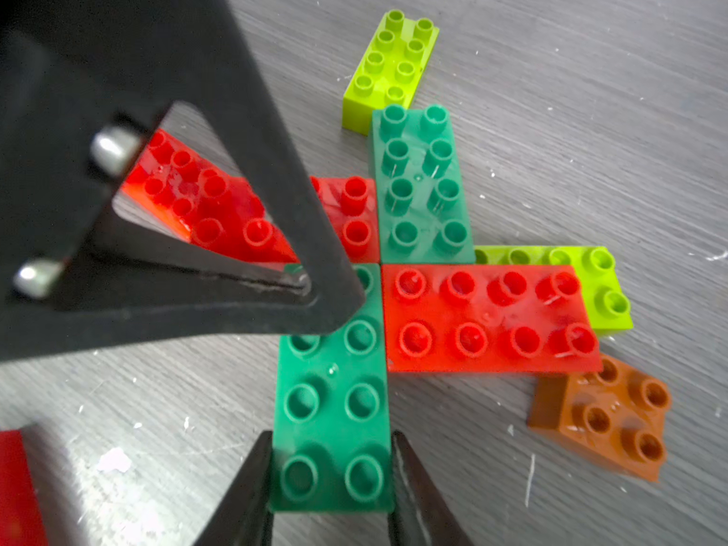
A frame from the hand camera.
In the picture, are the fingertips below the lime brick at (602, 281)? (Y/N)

Y

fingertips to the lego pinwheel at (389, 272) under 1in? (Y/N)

N

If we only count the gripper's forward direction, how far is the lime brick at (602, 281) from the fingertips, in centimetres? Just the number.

4.2

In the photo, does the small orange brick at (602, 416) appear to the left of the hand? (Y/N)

N

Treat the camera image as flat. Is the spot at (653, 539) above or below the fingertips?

below

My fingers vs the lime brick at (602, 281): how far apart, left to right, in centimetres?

right: 9.9

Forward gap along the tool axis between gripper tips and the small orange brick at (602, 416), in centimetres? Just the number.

1.0

